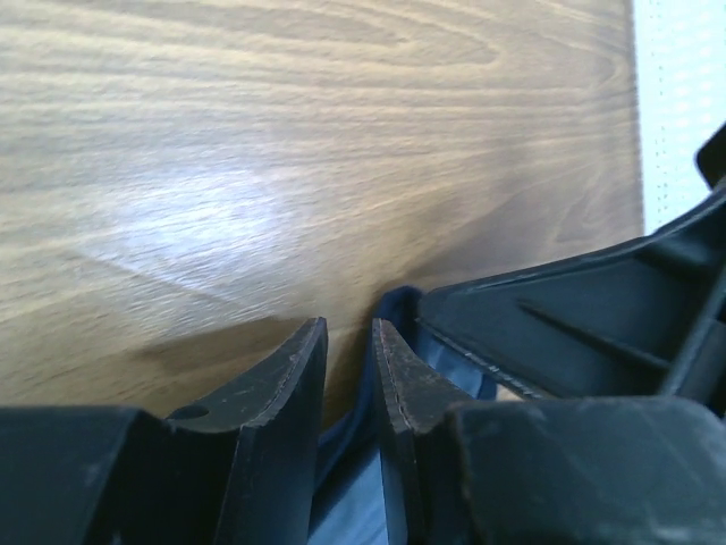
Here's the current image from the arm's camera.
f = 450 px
| pixel (441, 303) to pixel (322, 475) dist (cm) | 7.6 |
| depth reading for pixel (322, 475) (cm) | 16.1 |
| estimated depth of pixel (602, 358) (cm) | 14.2 |
| pixel (235, 511) camera range (cm) | 6.8 |
